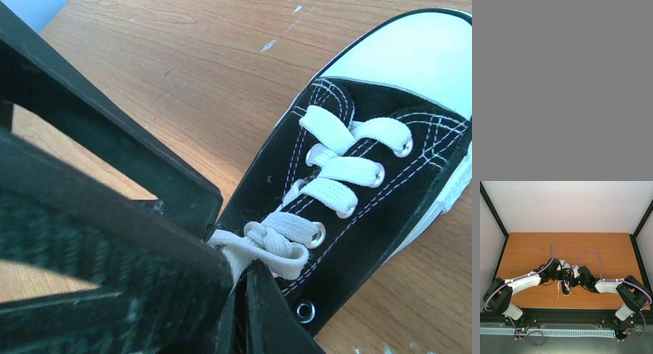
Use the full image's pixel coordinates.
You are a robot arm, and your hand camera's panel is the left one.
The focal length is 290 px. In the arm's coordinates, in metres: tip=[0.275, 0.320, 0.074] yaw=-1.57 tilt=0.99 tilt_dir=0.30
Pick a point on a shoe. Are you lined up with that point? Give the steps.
Shoe: pixel (413, 200)
Going straight down, the gripper lands at: (239, 278)
Gap right in the picture ≈ 0.059 m
Gap up in the picture ≈ 0.028 m
Picture right, in the arm's axes = (cos(yaw), sin(yaw)) = (cos(-1.57), sin(-1.57)) = (0.001, -1.000)
Picture up, in the arm's axes = (-sin(yaw), cos(yaw)) = (1.000, 0.001)
Move = gap right × picture right + gap up × picture up = 0.059 × (0.001, -1.000) + 0.028 × (1.000, 0.001) = (0.028, -0.059) m
New position = tip + move = (0.275, 0.320) + (0.028, -0.059) = (0.303, 0.261) m
Length of the move = √(0.028² + (-0.059)²) = 0.065 m
Lined up (within 0.02 m)? 0.065 ≥ 0.02, so no
